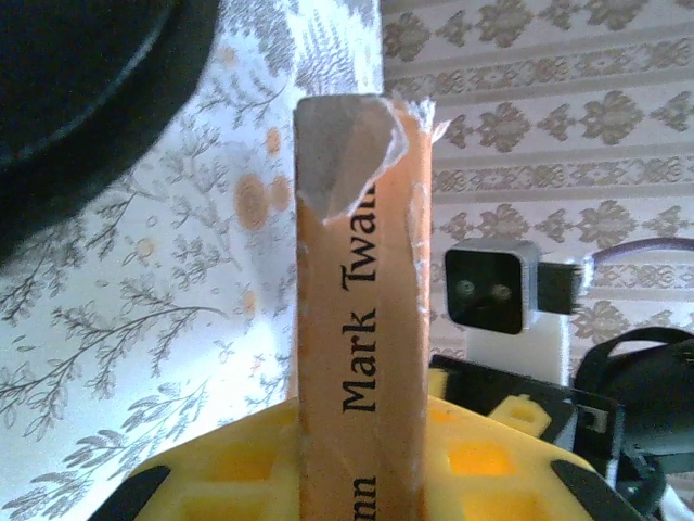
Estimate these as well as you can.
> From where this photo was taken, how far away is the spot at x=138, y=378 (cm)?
19.9 centimeters
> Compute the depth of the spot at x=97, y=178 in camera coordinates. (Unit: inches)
6.9 inches
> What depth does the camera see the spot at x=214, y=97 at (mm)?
249 millimeters
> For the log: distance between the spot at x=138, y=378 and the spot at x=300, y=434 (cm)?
16.6 centimeters
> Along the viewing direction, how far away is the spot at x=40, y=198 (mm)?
153 millimeters
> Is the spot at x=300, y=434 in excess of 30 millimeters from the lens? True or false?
true
